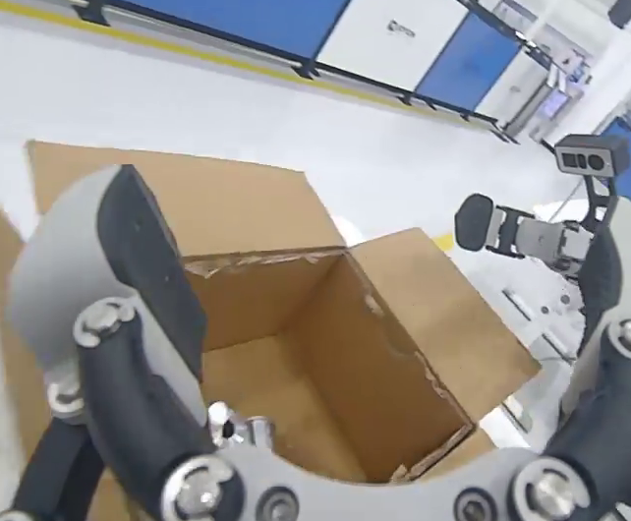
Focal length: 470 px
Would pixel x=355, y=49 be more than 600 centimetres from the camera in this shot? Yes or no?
no

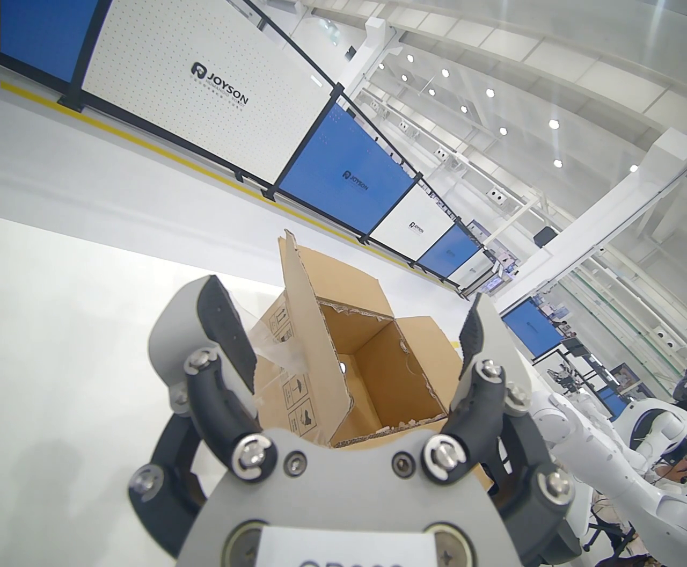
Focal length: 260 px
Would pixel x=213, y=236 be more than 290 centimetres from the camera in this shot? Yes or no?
no

